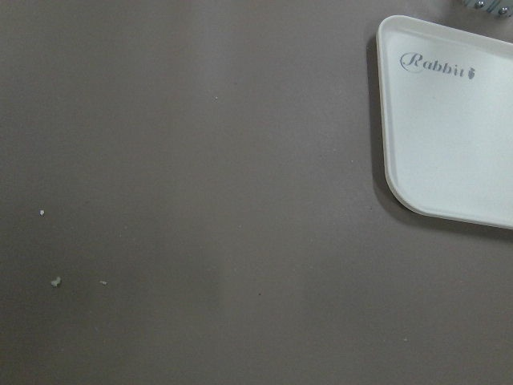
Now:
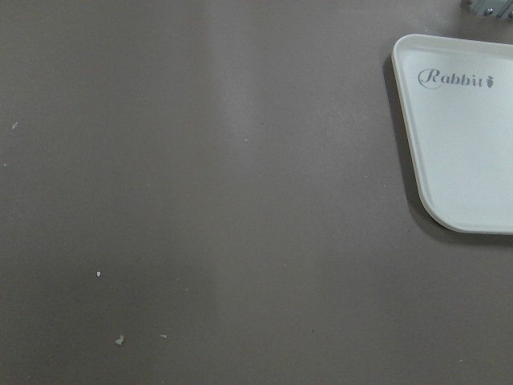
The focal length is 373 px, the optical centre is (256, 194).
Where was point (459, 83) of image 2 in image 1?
[441, 70]
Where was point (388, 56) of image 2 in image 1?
[373, 34]
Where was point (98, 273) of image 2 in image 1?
[42, 212]
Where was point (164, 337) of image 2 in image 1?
[104, 283]
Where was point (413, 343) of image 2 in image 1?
[359, 316]
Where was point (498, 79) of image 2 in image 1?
[480, 71]
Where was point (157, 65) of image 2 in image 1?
[133, 11]
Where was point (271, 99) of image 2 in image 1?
[248, 60]
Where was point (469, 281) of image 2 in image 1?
[423, 262]
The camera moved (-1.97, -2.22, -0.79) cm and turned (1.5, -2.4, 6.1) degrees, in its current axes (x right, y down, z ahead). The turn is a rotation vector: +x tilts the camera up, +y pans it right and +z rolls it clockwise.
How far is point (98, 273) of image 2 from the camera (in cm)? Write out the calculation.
In image 1: (42, 212)
Lens distortion: small
With the camera's turn undone = (42, 212) rotated by (-1.5, 2.4, -6.1) degrees = (65, 243)
Shift in x = 65 − 98 = -33 px
Pixels from centre = 65 − 256 = -191 px
Depth = (focal length × move right − pixels from centre × move ahead) / shift = (373 × (-1.97) − (-191) × (-0.79)) / (-33) = (-734.81 − 150.89) / (-33) = -885.7 / (-33) = 26.8 cm
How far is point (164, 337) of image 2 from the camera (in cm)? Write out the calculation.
In image 1: (104, 283)
Lens distortion: small
With the camera's turn undone = (104, 283) rotated by (-1.5, 2.4, -6.1) degrees = (132, 307)
Shift in x = 132 − 164 = -32 px
Pixels from centre = 132 − 256 = -124 px
Depth = (focal length × move right − pixels from centre × move ahead) / shift = (373 × (-1.97) − (-124) × (-0.79)) / (-32) = (-734.81 − 97.96) / (-32) = -832.77 / (-32) = 26.0 cm
